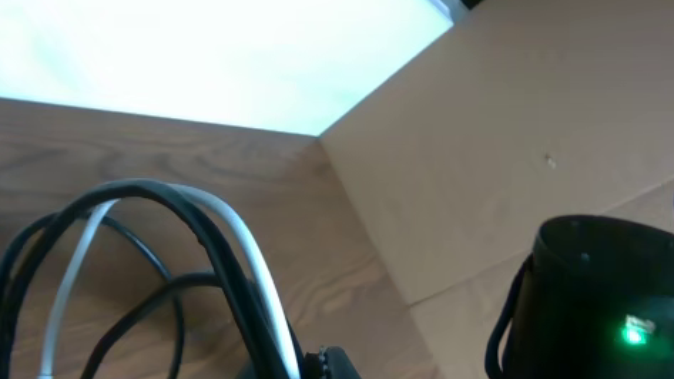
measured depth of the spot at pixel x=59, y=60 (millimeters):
473
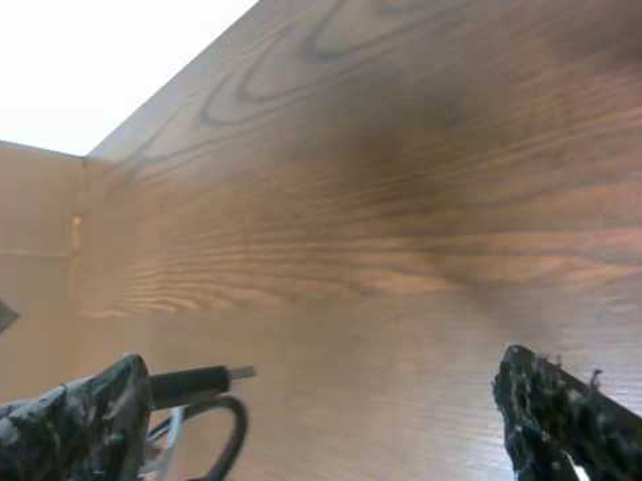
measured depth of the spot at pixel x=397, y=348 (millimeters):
328
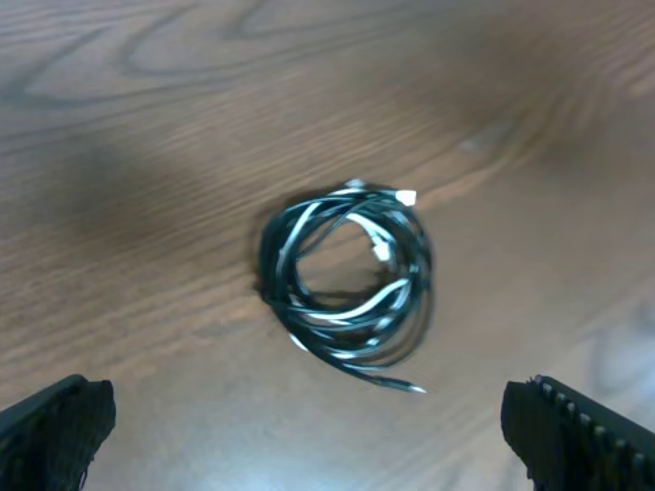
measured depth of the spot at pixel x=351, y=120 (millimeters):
423
